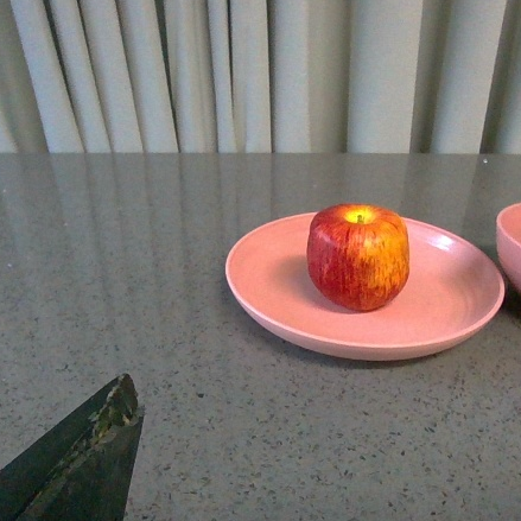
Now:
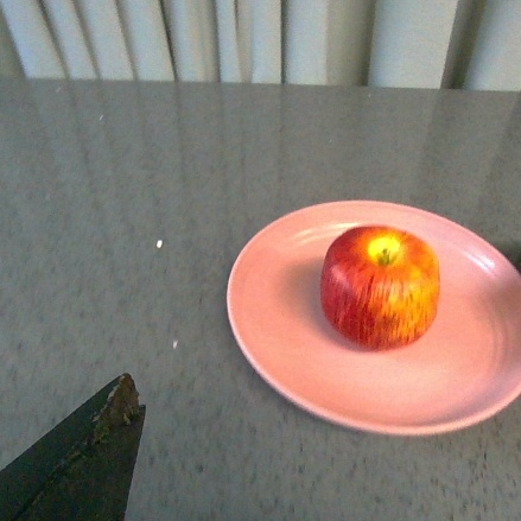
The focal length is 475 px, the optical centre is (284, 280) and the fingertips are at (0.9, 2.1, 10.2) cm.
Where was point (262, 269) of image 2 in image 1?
[257, 260]
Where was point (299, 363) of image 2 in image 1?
[292, 315]
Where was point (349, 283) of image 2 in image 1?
[329, 236]
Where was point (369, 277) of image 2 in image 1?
[346, 230]
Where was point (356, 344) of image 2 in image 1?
[342, 306]
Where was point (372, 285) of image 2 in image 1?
[348, 235]
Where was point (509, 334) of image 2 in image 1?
[477, 296]
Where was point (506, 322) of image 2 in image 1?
[473, 289]
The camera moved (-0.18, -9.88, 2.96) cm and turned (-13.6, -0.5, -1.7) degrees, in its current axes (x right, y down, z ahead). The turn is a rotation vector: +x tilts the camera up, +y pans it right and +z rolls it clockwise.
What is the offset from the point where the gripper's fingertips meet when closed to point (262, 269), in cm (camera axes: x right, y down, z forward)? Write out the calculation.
In image 1: (257, 260)
Lens distortion: small
Without the rotation = (257, 260) rotated by (13.6, 0.5, 1.7) degrees = (263, 143)
Parallax in y = 143 − 269 = -126 px
Pixels from centre = 143 − 280 = -137 px
Depth = (focal length × move down − pixels from centre × move ahead) / parallax = (475 × (-9.88) − (-137) × 2.96) / (-126) = (-4693 − (-405.52)) / (-126) = -4287.48 / (-126) = 34.0 cm
Right of the camera = (x − centre x) × depth / focal length = (262 − 284) × 34.0 / 475 = -1.6 cm
Down from the camera = (y − centre y) × depth / focal length = (269 − 280) × 34.0 / 475 = -0.8 cm
Offset = (right, down, depth) − fingertips = (-1.6, -0.8, 34.0) − (0.9, 2.1, 10.2) = (-2.5, -2.9, 23.8) cm
Between the fingers? no
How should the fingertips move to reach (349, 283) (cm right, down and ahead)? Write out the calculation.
In image 1: (329, 236)
Lens distortion: small
Without the rotation = (329, 236) rotated by (13.6, 0.5, 1.7) degrees = (339, 119)
Parallax in y = 119 − 283 = -164 px
Pixels from centre = 119 − 280 = -161 px
Depth = (focal length × move down − pixels from centre × move ahead) / parallax = (475 × (-9.88) − (-161) × 2.96) / (-164) = (-4693 − (-476.56)) / (-164) = -4216.44 / (-164) = 25.7 cm
Right of the camera = (x − centre x) × depth / focal length = (349 − 284) × 25.7 / 475 = 3.5 cm
Down from the camera = (y − centre y) × depth / focal length = (283 − 280) × 25.7 / 475 = 0.2 cm
Offset = (right, down, depth) − fingertips = (3.5, 0.2, 25.7) − (0.9, 2.1, 10.2) = (2.6, -1.9, 15.5) cm
Between the fingers? no
